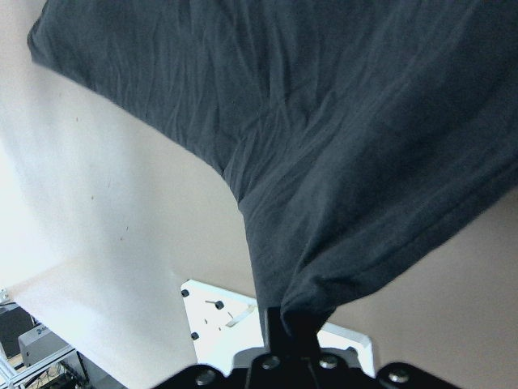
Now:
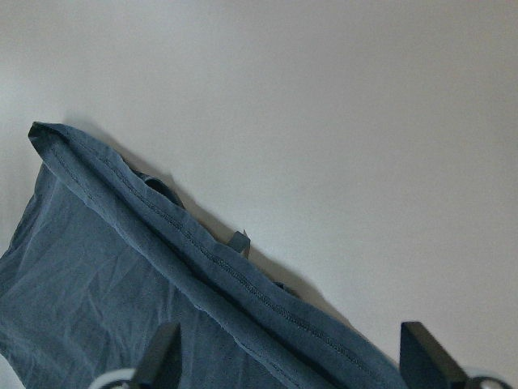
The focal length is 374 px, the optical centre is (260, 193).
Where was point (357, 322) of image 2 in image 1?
out of view
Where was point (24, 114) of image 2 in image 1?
out of view
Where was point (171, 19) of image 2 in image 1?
out of view
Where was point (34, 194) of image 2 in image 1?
out of view
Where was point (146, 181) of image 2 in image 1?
out of view
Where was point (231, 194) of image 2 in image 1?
out of view
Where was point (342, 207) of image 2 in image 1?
out of view
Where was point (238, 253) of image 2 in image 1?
out of view
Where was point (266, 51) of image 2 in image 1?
out of view
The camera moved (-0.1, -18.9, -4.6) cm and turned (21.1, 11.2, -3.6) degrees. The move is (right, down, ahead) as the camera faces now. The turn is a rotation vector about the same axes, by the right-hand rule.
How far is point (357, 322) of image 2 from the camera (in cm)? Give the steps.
Match in image 1: out of view, so can't triangulate
Depth ≈ 31.2 cm
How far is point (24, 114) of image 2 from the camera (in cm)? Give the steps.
Match in image 1: out of view, so can't triangulate
Depth ≈ 56.8 cm
